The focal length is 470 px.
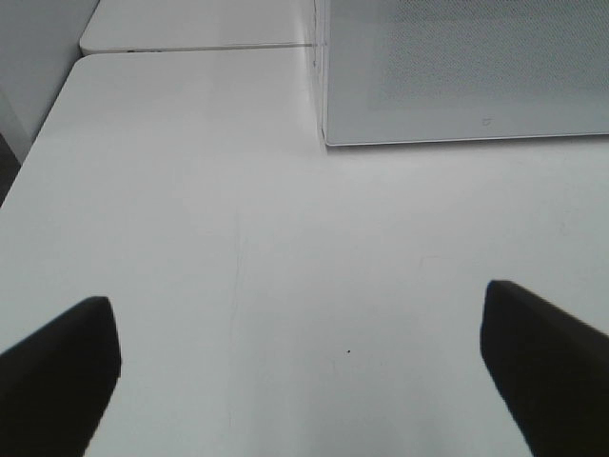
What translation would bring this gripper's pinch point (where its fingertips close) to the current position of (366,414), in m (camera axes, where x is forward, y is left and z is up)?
(0.225, -0.047, -0.119)

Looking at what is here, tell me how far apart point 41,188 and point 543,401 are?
0.53 metres

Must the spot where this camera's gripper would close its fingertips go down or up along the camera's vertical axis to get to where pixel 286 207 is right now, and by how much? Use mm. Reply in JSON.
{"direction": "up", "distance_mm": 32}

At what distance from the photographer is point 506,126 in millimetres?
515

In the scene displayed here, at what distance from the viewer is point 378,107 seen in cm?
48.6

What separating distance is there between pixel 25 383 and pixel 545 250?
44.7 centimetres

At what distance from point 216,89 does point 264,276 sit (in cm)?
30.8

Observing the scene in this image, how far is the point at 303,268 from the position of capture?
1.417ft

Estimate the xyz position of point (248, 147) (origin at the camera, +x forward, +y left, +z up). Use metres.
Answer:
(0.548, 0.063, 0.071)

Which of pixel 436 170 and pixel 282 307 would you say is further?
pixel 436 170

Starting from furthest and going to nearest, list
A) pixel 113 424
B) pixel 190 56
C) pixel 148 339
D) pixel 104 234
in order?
1. pixel 190 56
2. pixel 104 234
3. pixel 148 339
4. pixel 113 424

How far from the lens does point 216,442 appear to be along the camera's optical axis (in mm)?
335

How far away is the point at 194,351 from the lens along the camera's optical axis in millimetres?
380

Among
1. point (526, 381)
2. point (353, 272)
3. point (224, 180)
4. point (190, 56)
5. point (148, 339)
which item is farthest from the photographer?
point (190, 56)

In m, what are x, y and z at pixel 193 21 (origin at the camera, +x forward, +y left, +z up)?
(0.751, 0.173, 0.296)

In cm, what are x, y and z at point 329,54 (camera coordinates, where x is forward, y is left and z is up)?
(44.2, -2.5, 14.3)

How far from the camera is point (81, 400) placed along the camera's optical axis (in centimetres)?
10.2

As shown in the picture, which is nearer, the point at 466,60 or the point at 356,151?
the point at 466,60

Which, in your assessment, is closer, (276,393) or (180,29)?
(276,393)

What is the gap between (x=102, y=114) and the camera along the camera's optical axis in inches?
23.41

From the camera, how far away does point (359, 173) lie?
0.51m

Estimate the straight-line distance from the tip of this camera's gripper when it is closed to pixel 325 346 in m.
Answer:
0.27

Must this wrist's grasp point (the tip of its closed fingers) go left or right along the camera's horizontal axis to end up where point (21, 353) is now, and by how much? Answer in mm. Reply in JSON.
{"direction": "left", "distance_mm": 53}

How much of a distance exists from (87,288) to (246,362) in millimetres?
165

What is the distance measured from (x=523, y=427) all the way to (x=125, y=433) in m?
0.32

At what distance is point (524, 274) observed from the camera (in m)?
0.42

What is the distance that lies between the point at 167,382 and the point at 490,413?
24.1 centimetres
